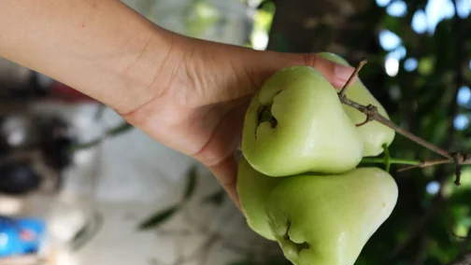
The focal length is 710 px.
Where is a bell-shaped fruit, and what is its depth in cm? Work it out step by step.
Position in the image: (329, 217)
Endpoints: (280, 245), (394, 181)
Size in the image = √((394 − 280)² + (245 − 181)²) = 131 px
True size ≈ 6.9 cm
Distance from the camera = focal length × true size / size in the image = 710 × 6.9 / 131 = 37.4 cm
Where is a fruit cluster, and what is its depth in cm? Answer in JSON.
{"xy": [314, 171], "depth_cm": 38.3}
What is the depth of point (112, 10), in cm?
41.0
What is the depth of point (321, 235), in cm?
36.1
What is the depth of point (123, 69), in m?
0.432
